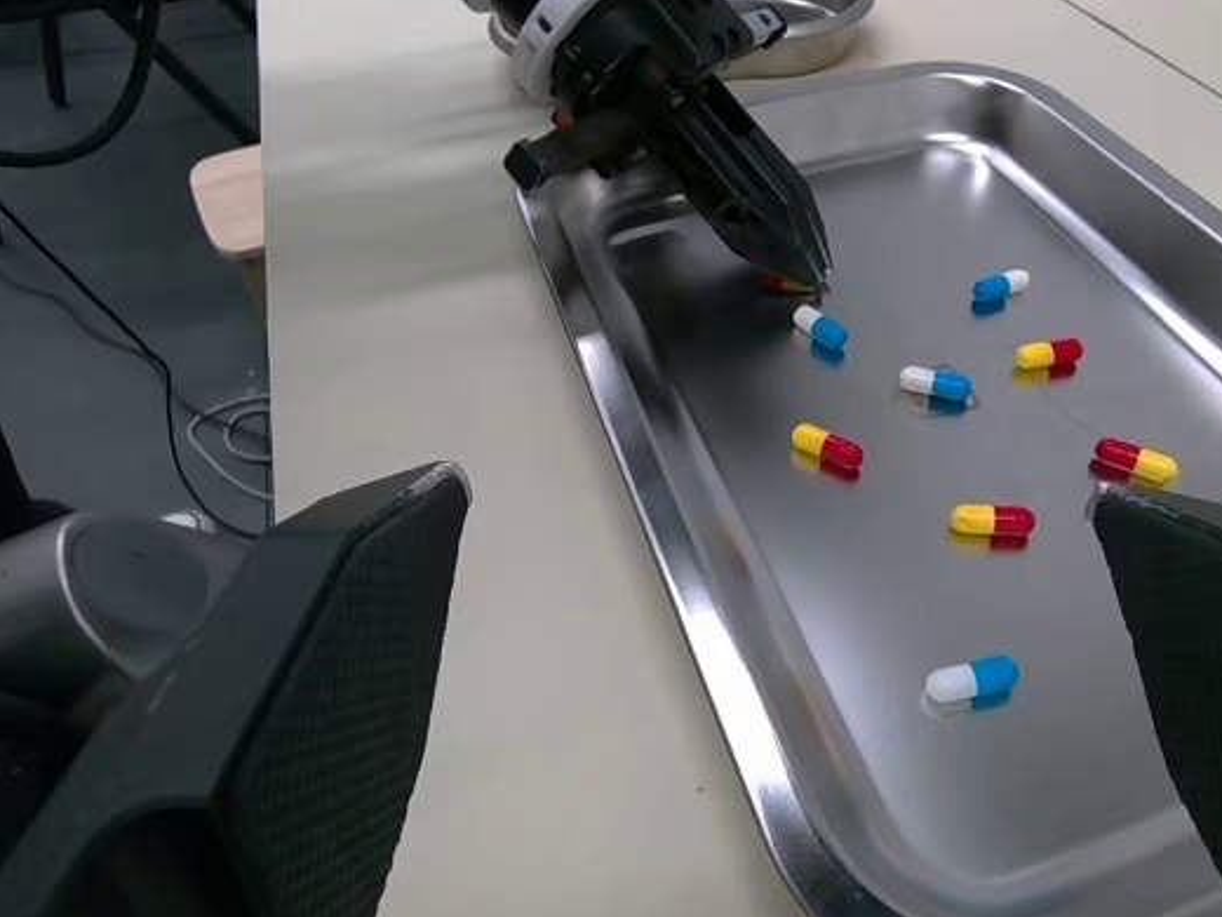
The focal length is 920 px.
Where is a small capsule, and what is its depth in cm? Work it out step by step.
Pixel: (809, 438)
Edges: (793, 431), (861, 462)
Span in the image = sqrt((861 - 793)**2 + (462 - 431)**2) = 75 px
Real span ~ 2.1 cm
Distance from the camera = focal length * real span / span in the image = 920 * 2.1 / 75 = 25.8 cm
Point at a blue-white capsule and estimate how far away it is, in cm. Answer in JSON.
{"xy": [1002, 285], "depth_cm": 29.2}
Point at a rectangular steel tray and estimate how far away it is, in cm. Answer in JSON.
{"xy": [1011, 849], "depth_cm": 17.8}
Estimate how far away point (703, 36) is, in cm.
27.3
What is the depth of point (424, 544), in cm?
8.7
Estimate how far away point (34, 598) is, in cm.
34.3
